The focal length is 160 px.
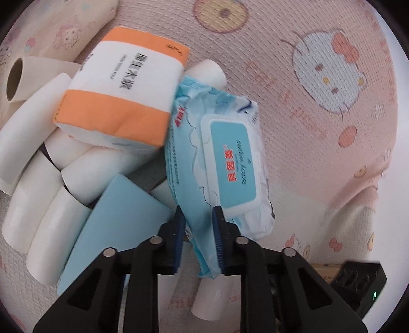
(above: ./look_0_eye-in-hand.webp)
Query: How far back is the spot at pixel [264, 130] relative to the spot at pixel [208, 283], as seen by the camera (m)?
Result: 0.068
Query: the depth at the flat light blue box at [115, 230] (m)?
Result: 0.109
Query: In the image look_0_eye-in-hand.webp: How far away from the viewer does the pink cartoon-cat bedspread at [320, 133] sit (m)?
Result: 0.231
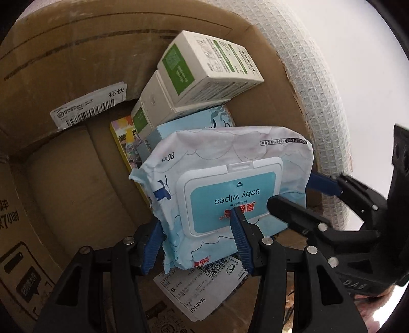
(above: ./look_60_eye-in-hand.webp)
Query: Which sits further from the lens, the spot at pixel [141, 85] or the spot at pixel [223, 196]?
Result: spot at pixel [141, 85]
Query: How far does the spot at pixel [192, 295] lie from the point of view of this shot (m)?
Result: 0.130
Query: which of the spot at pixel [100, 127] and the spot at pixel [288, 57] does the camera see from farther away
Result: spot at pixel [100, 127]
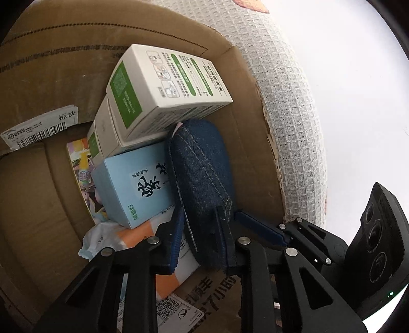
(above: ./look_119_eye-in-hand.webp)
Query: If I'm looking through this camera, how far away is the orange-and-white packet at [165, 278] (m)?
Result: 0.132
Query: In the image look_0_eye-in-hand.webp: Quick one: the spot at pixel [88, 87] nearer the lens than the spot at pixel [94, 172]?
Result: yes
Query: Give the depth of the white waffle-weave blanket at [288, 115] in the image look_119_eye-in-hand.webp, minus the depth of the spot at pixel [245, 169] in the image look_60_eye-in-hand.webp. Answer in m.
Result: 0.021
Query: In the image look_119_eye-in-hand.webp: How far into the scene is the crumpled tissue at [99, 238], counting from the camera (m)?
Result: 0.128
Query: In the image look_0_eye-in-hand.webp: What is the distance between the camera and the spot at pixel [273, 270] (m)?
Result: 0.067
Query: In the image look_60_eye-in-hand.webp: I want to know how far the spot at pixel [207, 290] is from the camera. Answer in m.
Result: 0.133
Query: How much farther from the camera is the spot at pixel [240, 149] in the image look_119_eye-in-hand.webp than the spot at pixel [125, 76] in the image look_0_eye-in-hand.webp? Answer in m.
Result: 0.085
